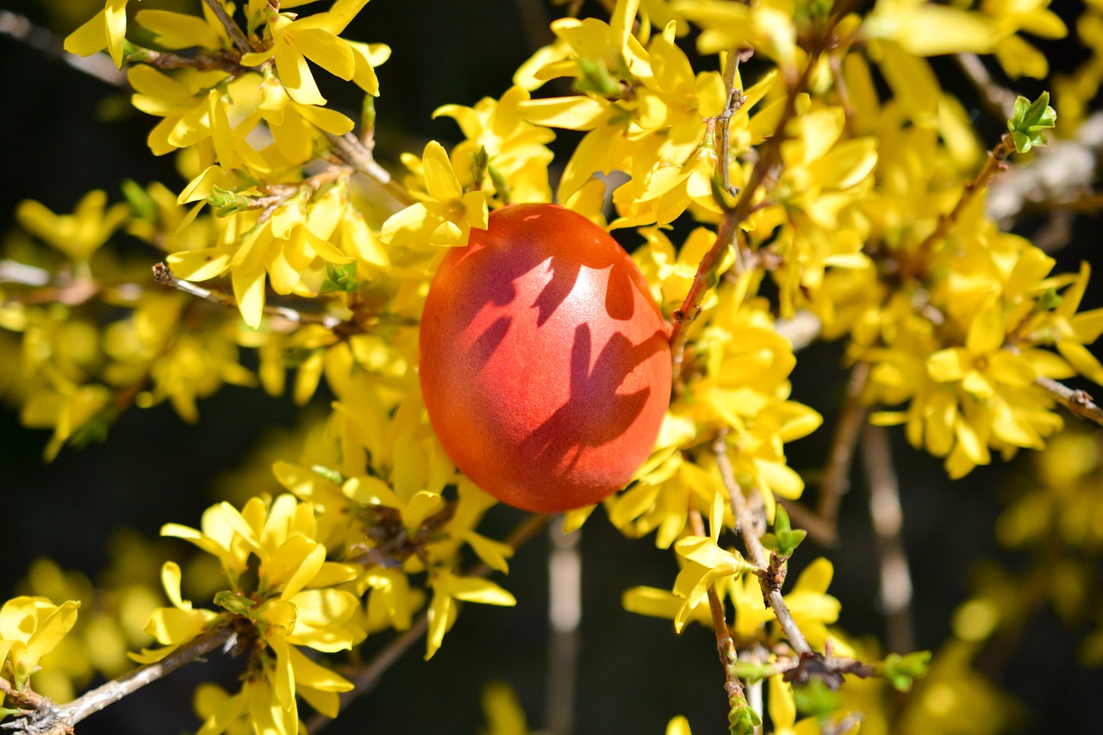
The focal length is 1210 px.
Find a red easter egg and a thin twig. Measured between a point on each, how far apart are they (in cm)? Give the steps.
Red easter egg: at (543, 358), depth ≈ 21.8 cm
Thin twig: at (737, 215), depth ≈ 19.6 cm
Offset in the image plane ≈ 3.9 cm
Depth offset = 21.8 − 19.6 = 2.2 cm
Straight-line distance = √(offset in the image plane² + depth offset²) = √(3.9² + 2.2²) = 4.5 cm
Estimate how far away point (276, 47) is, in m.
0.220
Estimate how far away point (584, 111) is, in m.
0.212
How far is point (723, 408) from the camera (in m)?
0.241
